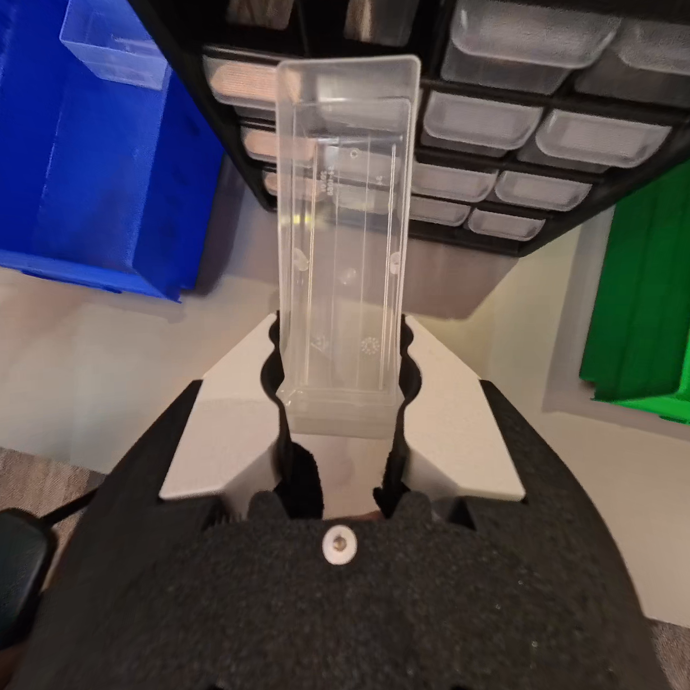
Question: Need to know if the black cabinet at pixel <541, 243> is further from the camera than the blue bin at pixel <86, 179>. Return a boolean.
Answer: false

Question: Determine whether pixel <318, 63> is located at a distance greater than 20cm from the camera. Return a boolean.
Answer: false

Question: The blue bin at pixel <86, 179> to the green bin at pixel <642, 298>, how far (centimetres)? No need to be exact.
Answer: 54cm

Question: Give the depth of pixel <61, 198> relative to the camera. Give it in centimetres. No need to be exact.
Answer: 31cm

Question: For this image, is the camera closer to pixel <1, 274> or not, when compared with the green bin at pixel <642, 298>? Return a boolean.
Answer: false

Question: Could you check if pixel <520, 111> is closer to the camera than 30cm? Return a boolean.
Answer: true

